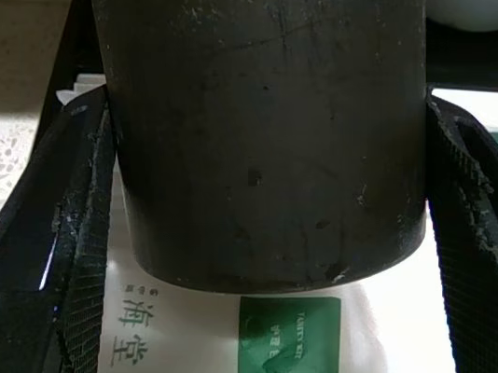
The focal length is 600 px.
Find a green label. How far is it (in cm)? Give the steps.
Position in the image: (286, 324)
Edge pixels: (239, 341), (339, 343)
Apparent size = sqrt((339 - 239)**2 + (343 - 341)**2) = 100 px
Physical size ~ 2.6 cm
Depth = focal length * physical size / apparent size = 600 * 2.6 / 100 = 15.6 cm
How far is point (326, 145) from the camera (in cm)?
10.1
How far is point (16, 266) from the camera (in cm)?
8.7
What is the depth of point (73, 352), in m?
0.088
